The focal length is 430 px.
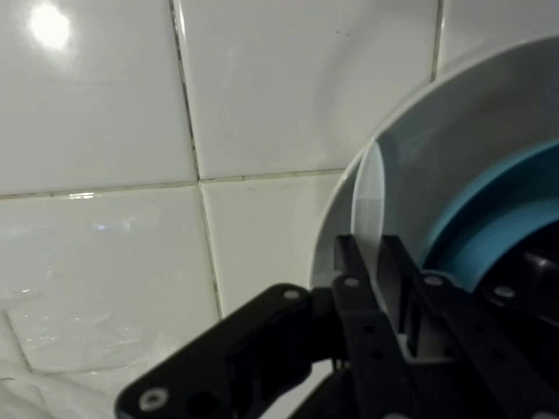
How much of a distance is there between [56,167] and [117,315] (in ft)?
0.291

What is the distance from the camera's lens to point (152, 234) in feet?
0.719

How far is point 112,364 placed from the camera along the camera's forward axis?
255mm

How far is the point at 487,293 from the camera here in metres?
0.119

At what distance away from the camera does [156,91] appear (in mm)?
188

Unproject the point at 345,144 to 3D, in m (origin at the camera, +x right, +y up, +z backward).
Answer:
(0.032, 0.032, -0.205)

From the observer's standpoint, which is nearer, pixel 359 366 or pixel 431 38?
pixel 359 366

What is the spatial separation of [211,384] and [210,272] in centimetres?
14.6

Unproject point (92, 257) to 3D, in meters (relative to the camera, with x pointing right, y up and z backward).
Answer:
(-0.096, -0.025, -0.222)

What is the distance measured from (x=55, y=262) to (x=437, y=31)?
21.5cm

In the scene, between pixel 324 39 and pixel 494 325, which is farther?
pixel 324 39

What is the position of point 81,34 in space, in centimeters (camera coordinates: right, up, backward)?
(-8.0, 7.1, -17.6)

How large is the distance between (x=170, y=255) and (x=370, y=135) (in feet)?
0.390

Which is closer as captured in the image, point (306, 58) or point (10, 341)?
point (306, 58)

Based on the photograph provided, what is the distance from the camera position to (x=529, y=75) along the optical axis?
6.95 inches

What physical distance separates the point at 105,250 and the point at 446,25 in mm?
194

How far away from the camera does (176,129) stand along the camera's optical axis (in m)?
0.196

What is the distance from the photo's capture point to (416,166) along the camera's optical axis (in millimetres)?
197

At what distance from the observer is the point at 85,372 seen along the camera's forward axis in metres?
0.256

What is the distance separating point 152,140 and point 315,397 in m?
0.147

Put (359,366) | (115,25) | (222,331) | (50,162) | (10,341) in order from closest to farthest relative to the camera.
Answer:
1. (359,366)
2. (222,331)
3. (115,25)
4. (50,162)
5. (10,341)

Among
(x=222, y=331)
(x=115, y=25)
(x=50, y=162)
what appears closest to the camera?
(x=222, y=331)

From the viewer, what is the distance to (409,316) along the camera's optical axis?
13.2cm
